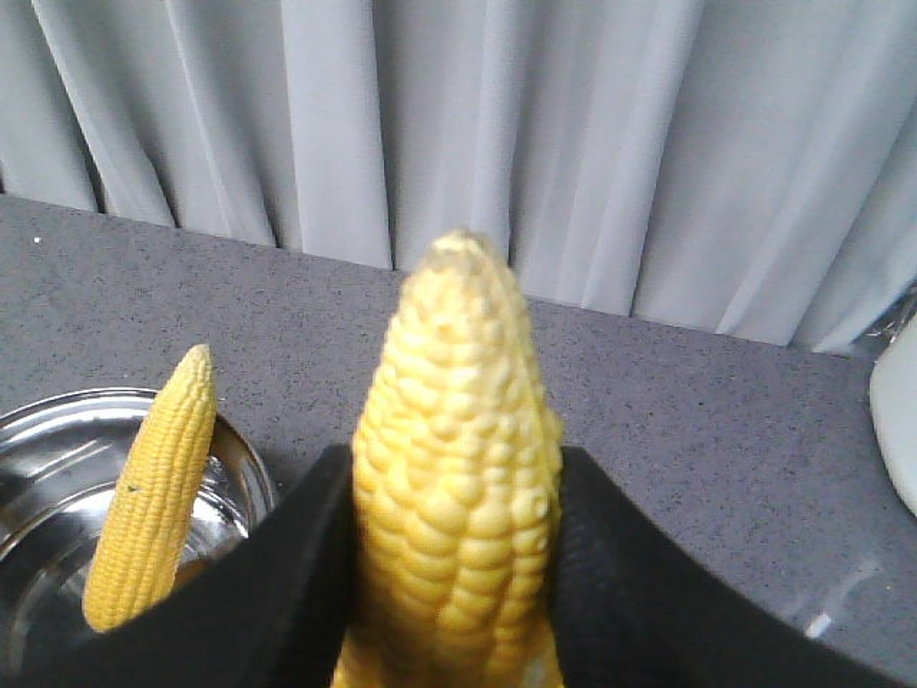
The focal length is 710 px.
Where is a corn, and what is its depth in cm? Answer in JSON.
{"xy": [145, 531], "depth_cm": 42.2}
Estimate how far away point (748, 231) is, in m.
0.618
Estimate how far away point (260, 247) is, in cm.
75.9
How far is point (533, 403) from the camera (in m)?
0.103
